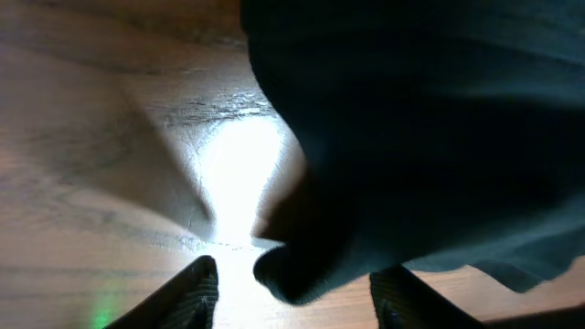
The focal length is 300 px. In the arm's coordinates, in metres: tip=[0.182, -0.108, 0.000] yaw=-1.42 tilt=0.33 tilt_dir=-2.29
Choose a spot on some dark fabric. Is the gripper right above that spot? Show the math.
Dark fabric: at (425, 90)
Where the gripper would land: (283, 232)
Offset right in the image ~ 0.037 m
Offset up in the image ~ 0.054 m
Image right, in the arm's axes = (cos(yaw), sin(yaw)) = (cos(-1.42), sin(-1.42)) = (0.150, -0.989)
Image up, in the arm's axes = (-sin(yaw), cos(yaw)) = (0.989, 0.150)
Move = offset right * image right + offset up * image up = 0.037 * (0.150, -0.989) + 0.054 * (0.989, 0.150) = (0.059, -0.028) m
Target = tip + move = (0.182, -0.108) + (0.059, -0.028) = (0.241, -0.136) m
Length of the move = sqrt(0.059**2 + (-0.028)**2) = 0.065 m
Lined up (within 0.02 m)? 0.065 >= 0.02, so no
